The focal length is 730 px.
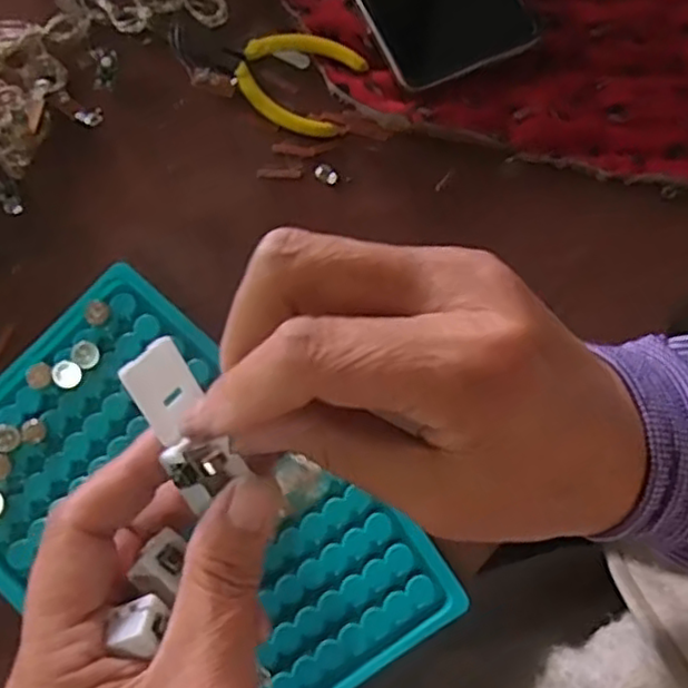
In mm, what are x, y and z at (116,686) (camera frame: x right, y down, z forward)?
(-60, 90, 193)

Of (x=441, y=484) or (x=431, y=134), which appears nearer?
(x=441, y=484)

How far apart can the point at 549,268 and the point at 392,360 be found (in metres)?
0.232

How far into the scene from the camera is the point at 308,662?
0.306 m

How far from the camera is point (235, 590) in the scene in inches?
8.04

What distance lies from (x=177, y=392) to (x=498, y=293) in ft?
0.325

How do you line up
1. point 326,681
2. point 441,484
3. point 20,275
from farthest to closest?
1. point 20,275
2. point 326,681
3. point 441,484

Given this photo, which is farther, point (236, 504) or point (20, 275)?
point (20, 275)

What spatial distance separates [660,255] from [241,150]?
0.721 ft

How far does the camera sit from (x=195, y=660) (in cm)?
19.5

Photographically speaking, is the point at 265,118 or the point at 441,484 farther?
the point at 265,118

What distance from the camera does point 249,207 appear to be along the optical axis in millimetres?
372

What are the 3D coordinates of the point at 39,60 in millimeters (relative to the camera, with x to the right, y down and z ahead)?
(-161, -150, 386)

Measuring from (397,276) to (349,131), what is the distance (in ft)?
0.719

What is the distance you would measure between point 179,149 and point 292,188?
64 millimetres

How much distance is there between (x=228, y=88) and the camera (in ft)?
1.242

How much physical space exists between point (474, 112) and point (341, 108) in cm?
6.9

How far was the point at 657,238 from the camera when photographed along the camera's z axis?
36.6 centimetres

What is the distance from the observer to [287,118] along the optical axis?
0.378 metres

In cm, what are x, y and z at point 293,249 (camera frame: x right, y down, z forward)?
(-1.3, -2.3, 18.2)

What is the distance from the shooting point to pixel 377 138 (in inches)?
14.74

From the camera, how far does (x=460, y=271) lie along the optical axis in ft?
0.601

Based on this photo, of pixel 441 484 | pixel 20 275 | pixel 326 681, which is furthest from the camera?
pixel 20 275
